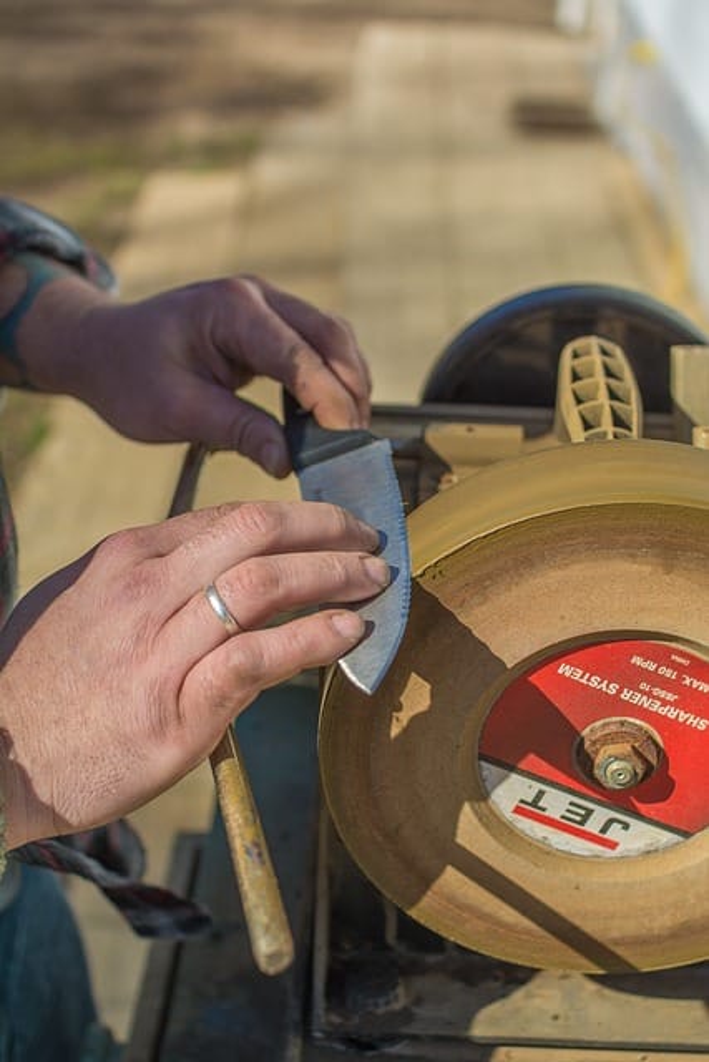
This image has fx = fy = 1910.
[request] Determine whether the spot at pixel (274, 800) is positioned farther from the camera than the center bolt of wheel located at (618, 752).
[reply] Yep.
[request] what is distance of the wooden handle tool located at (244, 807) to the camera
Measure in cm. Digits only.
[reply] 81.1
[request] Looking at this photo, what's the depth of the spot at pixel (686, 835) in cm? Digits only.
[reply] 89.5
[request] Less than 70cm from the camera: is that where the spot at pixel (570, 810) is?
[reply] Nope.
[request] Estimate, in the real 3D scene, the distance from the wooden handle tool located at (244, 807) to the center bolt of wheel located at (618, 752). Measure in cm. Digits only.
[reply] 17.8
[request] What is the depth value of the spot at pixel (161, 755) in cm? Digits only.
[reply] 84.2
